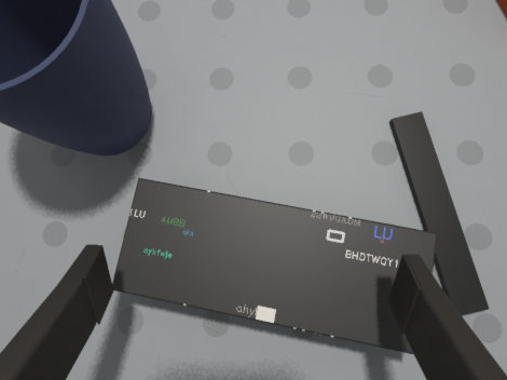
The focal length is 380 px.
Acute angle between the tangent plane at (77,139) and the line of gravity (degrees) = 6
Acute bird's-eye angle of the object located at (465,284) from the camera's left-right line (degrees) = 77
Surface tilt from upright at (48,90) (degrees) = 0
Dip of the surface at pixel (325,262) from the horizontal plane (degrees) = 0
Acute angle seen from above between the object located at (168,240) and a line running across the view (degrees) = 11
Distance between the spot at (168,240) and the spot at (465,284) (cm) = 14.2
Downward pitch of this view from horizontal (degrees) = 79
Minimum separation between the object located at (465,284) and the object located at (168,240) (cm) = 0.6
